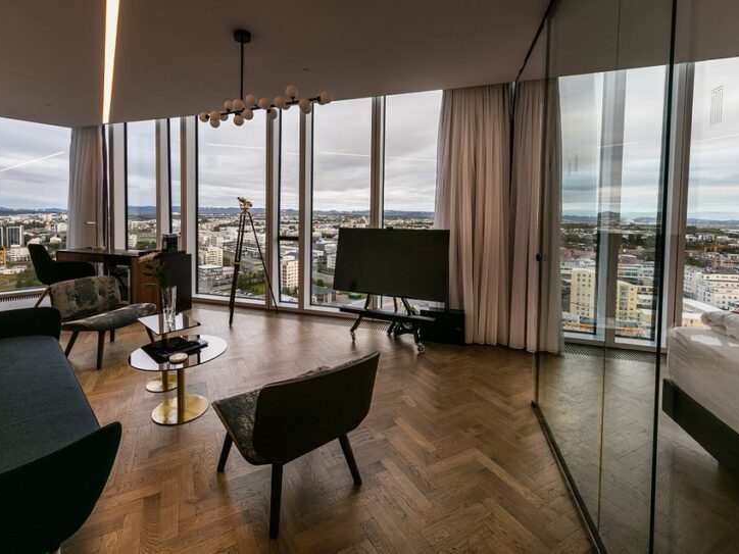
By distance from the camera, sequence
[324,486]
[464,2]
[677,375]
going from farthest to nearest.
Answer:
[464,2] → [324,486] → [677,375]

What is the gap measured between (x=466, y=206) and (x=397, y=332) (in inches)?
59.6

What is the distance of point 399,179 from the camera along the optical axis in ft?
17.1

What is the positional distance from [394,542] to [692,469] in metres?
1.07

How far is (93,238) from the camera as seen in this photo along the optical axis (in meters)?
6.48

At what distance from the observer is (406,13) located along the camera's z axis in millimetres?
2938

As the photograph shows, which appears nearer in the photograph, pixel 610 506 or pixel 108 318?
pixel 610 506

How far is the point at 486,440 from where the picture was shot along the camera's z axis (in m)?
2.56

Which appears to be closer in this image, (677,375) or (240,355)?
(677,375)

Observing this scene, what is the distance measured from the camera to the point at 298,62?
3733 mm

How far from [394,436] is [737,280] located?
6.35ft

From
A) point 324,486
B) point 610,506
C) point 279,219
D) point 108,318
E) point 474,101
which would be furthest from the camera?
point 279,219

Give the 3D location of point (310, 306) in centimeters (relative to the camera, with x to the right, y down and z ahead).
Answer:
(-83, 41, 581)

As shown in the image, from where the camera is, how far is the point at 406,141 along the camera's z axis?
202 inches

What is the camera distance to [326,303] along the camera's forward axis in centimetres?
579

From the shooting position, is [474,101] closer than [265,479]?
No

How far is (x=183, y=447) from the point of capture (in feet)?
7.58

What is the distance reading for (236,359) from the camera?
3.76 m

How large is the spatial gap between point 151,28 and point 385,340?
3459 millimetres

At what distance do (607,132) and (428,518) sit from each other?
71.1 inches

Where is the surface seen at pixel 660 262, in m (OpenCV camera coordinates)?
(0.86, -0.04, 1.35)

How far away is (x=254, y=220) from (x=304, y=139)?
4.35 feet

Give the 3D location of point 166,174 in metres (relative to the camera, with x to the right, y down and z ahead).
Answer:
(-3.12, -1.57, 6.31)
